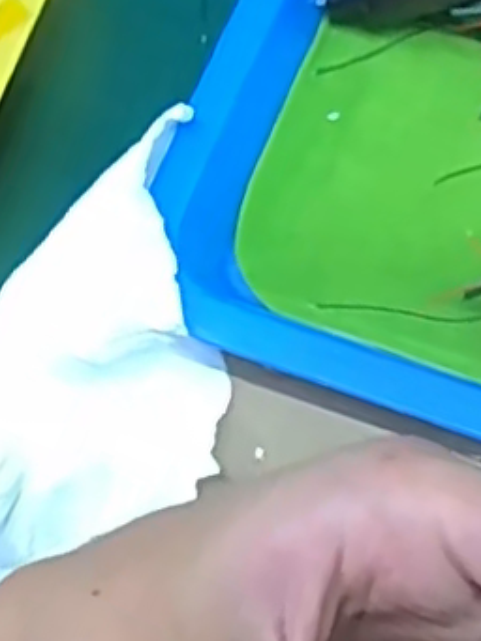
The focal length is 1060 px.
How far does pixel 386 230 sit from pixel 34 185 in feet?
0.428

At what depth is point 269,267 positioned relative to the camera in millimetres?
330

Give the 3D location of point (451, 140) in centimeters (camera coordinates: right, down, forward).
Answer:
(7.0, -6.0, 34.3)

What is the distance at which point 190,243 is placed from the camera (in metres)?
0.314

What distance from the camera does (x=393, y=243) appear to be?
0.332 m

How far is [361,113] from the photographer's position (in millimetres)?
349

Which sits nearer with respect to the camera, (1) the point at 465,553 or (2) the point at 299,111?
(1) the point at 465,553

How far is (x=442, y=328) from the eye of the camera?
0.317 m

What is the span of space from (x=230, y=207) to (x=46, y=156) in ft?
0.284

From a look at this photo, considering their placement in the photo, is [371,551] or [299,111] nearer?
[371,551]

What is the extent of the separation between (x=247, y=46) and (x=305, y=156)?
0.040 meters

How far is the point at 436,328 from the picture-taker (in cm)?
31.7

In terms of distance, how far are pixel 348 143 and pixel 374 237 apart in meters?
0.035

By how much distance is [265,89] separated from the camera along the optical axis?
0.339m

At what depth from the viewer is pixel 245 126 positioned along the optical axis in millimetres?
333

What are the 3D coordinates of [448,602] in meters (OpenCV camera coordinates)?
(0.034, 0.046, 0.174)

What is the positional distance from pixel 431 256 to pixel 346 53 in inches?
3.14

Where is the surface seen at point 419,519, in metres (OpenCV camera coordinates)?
(0.029, 0.032, 0.169)

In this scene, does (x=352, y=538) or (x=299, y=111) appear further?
(x=299, y=111)

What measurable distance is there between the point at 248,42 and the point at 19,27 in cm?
7.9

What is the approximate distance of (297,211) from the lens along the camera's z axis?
0.337 meters
